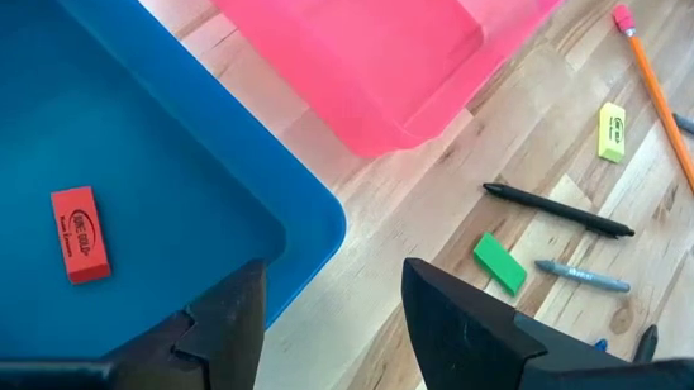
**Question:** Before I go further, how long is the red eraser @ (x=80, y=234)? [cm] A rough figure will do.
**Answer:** 5

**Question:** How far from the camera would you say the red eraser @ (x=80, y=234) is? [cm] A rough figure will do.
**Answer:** 22

